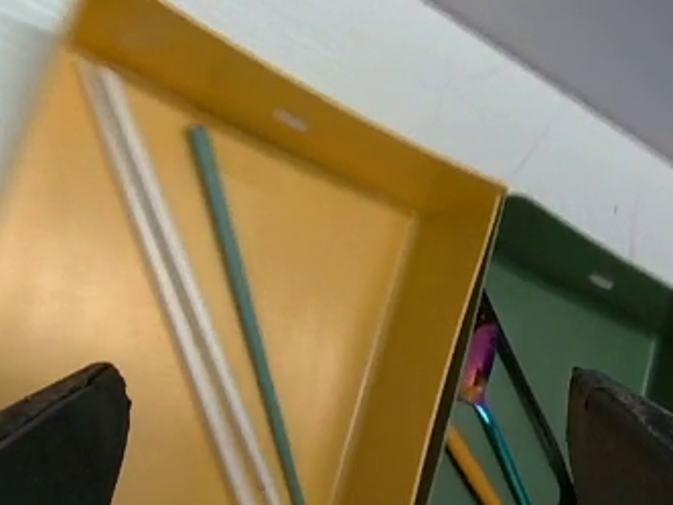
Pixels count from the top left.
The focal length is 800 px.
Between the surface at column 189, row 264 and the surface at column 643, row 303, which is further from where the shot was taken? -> the surface at column 643, row 303
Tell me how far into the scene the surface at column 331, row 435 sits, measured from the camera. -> 35.6 cm
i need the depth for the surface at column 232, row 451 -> 33.2 cm
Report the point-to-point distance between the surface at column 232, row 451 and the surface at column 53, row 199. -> 12.3 cm
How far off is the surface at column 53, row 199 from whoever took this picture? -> 31.0 cm
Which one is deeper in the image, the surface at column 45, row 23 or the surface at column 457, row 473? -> the surface at column 457, row 473
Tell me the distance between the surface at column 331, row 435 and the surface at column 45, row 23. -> 20.7 cm
